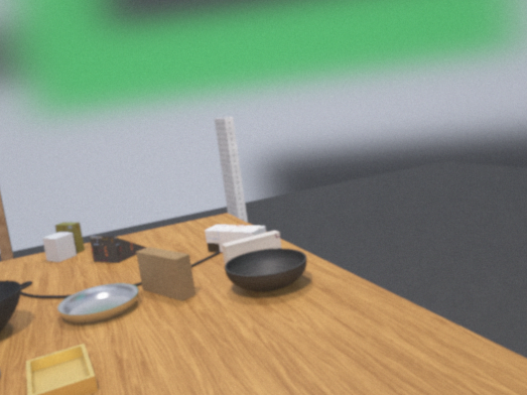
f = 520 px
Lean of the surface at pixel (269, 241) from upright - 1 degree
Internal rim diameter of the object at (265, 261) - 10.6cm
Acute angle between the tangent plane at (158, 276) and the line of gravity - 0 degrees
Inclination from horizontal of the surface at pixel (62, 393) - 89 degrees
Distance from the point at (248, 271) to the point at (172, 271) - 11.1cm
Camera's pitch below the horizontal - 11 degrees
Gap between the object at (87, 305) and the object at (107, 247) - 16.1cm
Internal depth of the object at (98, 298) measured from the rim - 1.5cm
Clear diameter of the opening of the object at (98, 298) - 10.2cm
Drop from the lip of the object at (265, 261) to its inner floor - 3.1cm
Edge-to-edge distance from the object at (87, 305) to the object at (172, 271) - 2.0cm
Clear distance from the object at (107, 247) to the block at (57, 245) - 7.5cm
